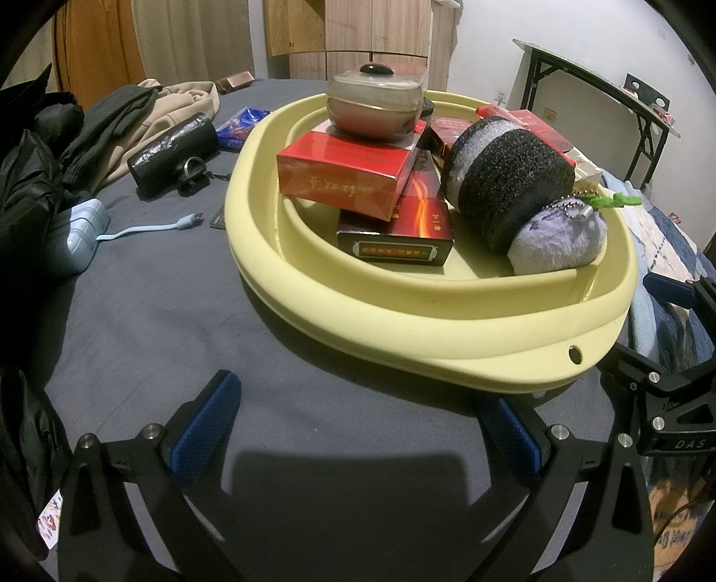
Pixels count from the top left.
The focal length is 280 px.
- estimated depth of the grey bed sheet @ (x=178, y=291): 4.8 in
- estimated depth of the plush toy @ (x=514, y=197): 3.9 in
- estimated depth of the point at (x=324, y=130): 4.4 in
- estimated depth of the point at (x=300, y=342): 4.4 in
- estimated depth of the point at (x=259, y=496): 3.0 in
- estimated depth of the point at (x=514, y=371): 2.6 in
